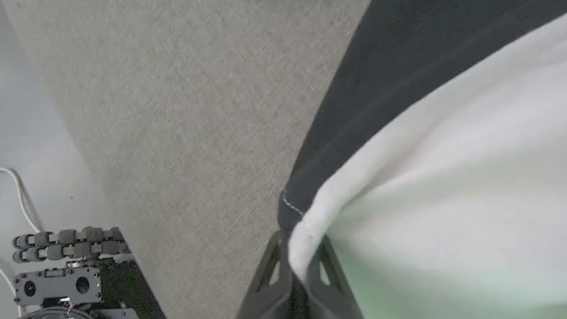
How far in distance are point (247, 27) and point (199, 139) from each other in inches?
2.87

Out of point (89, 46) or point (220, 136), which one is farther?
point (89, 46)

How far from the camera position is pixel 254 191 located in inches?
7.95

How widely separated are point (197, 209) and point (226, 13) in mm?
122

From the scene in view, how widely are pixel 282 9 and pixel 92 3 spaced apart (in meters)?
0.162

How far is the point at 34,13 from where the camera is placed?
1.020 feet

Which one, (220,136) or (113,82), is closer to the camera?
(220,136)

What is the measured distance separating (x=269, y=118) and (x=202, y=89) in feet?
0.170

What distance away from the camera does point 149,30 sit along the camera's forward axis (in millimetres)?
246

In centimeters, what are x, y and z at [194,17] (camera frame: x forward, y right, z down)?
(23.0, -5.6, -8.9)

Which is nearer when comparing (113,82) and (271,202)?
(271,202)

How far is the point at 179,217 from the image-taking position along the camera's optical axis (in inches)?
8.96

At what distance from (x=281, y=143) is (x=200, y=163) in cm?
5.7

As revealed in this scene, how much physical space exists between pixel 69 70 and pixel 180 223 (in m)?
0.162

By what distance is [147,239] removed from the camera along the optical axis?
243 millimetres

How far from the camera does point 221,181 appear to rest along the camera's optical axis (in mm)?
213

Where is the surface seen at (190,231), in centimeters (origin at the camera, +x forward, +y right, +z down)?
(22.3, -6.0, 4.7)

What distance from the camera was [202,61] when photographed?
0.735ft

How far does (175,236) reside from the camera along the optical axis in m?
0.229

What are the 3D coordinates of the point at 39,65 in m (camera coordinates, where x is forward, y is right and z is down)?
(0.307, -0.207, -0.080)

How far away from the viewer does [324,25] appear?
0.195 meters
